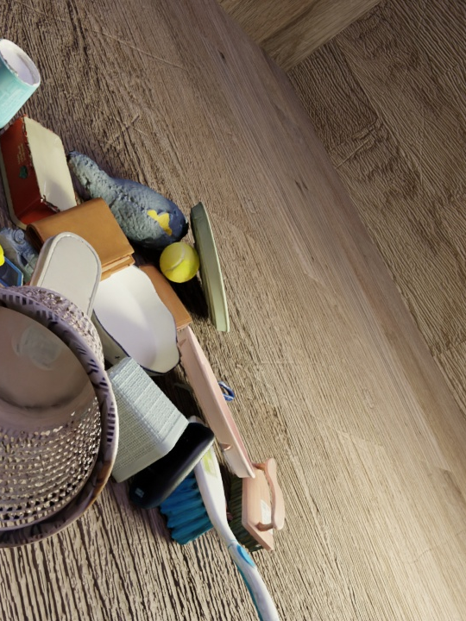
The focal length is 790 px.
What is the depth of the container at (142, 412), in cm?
94.8
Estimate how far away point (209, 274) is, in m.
1.345
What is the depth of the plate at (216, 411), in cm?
110.8
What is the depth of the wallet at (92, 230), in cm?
104.8
